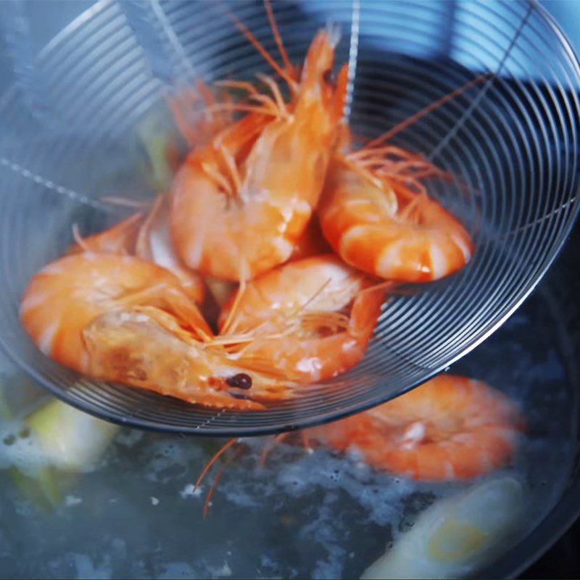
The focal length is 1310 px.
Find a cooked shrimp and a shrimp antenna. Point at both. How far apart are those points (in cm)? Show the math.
Cooked shrimp: pixel (260, 172), depth ≈ 44.2 cm
Shrimp antenna: pixel (426, 110), depth ≈ 45.7 cm
Offset across the image ≈ 6.2 cm
Depth offset = 45.7 − 44.2 = 1.5 cm
Total distance = √(offset across the image² + depth offset²) = √(6.2² + 1.5²) = 6.4 cm
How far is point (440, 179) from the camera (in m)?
0.460
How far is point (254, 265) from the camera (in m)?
0.423
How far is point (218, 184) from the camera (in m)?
0.441
